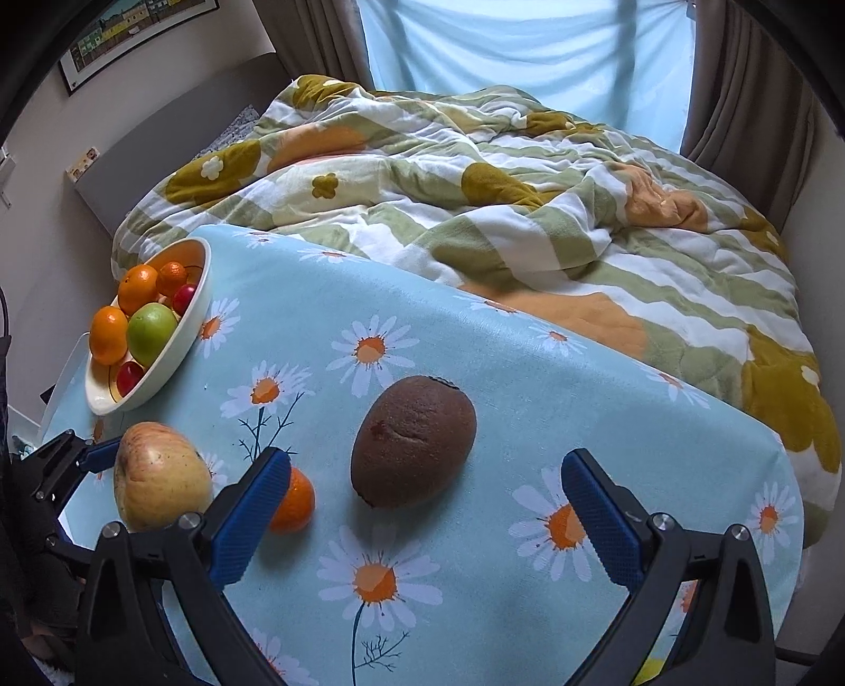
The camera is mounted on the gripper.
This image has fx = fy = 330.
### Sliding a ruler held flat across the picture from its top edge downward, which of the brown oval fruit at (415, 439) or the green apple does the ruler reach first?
the green apple

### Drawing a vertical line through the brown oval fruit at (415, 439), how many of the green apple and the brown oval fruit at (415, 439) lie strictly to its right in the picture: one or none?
none

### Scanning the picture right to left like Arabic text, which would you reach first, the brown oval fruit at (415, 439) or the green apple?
the brown oval fruit

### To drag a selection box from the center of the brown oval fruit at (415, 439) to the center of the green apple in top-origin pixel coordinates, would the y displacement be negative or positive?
negative

